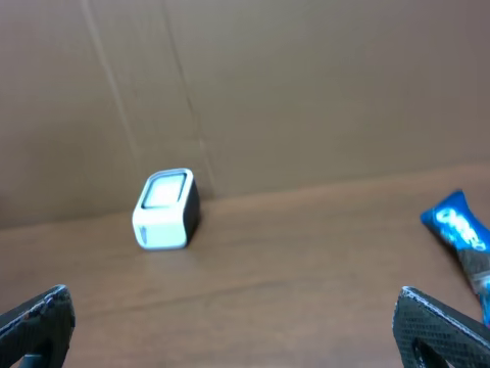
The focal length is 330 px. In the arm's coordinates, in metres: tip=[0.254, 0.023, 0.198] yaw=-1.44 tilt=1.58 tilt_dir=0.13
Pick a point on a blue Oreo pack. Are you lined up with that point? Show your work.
Blue Oreo pack: pixel (475, 255)
Where the gripper would land if lowered vertically: below the image
Offset right in the image ≈ 0.208 m
Offset up in the image ≈ 0.200 m
Image right, in the arm's axes = (cos(yaw), sin(yaw)) = (cos(-1.44), sin(-1.44)) = (0.130, -0.991)
Image up, in the arm's axes = (-sin(yaw), cos(yaw)) = (0.991, 0.130)
Move = offset right * image right + offset up * image up = 0.208 * (0.130, -0.991) + 0.200 * (0.991, 0.130) = (0.225, -0.180) m
Target = tip + move = (0.254, 0.023) + (0.225, -0.180) = (0.479, -0.157) m
Distance to move = sqrt(0.225^2 + (-0.180)^2) = 0.288 m
Lined up (within 0.02 m)? 0.288 >= 0.02, so no
